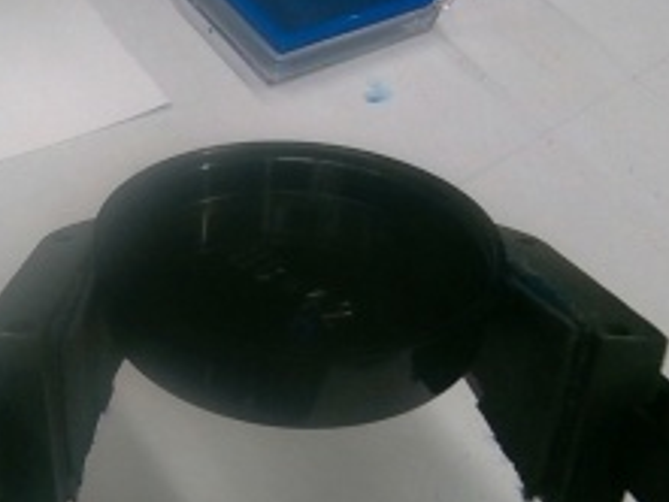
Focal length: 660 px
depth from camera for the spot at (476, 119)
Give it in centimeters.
25.6 cm
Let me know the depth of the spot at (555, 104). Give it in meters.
0.276 m
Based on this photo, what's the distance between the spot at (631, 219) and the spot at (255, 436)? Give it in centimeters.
16.1 cm
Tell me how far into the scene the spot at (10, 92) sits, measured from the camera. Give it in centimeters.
19.7 cm
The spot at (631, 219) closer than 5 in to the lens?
no
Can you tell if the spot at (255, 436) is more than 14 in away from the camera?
no
